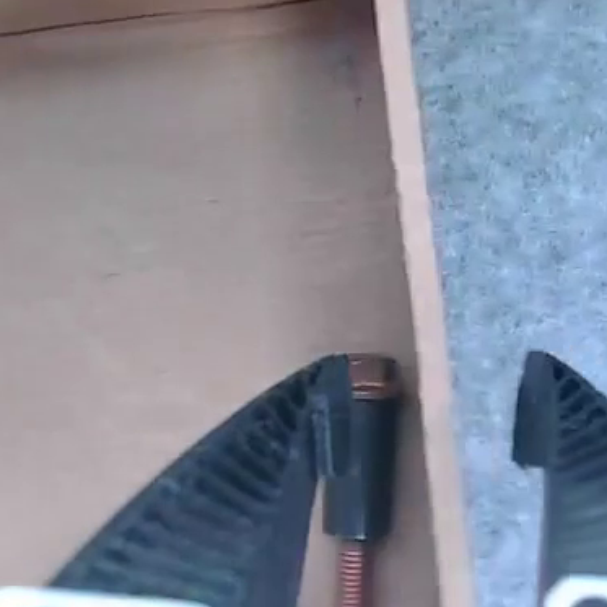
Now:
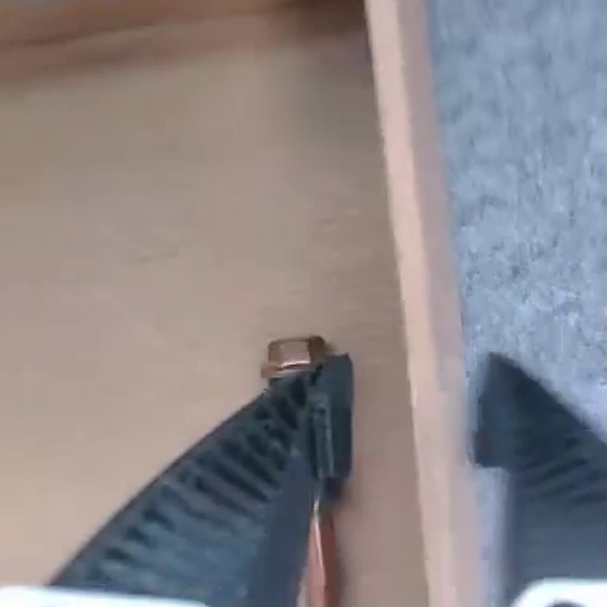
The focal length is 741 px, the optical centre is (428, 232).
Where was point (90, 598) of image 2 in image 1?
on the gripper
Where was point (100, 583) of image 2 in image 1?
on the gripper
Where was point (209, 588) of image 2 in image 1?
on the gripper
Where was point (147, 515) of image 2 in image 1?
on the gripper
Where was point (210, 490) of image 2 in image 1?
on the gripper
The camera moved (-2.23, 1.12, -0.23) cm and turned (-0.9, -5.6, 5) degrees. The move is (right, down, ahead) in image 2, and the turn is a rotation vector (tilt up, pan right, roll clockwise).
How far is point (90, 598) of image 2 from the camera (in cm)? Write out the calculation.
Same point in image 1: it moves with the camera, so can't triangulate
Estimated depth ~ 7.5 cm
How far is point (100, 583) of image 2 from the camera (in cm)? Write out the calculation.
Same point in image 1: it moves with the camera, so can't triangulate
Estimated depth ~ 7.8 cm
